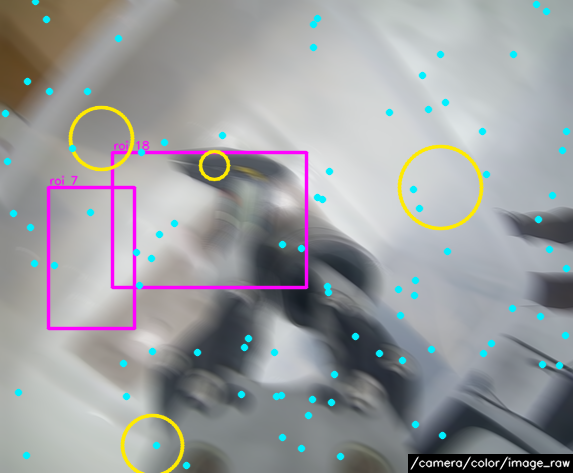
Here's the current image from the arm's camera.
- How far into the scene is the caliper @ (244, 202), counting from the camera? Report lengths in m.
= 0.143
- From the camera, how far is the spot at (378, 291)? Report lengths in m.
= 0.190
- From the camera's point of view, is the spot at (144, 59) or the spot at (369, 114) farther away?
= spot at (369, 114)
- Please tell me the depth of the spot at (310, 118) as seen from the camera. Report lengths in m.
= 0.160
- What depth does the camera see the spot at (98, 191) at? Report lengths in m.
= 0.143
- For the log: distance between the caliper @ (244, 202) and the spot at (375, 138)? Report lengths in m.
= 0.119
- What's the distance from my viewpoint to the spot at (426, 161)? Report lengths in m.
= 0.180
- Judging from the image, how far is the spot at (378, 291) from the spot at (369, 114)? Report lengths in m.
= 0.148
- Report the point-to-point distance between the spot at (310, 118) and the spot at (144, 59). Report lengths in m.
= 0.122
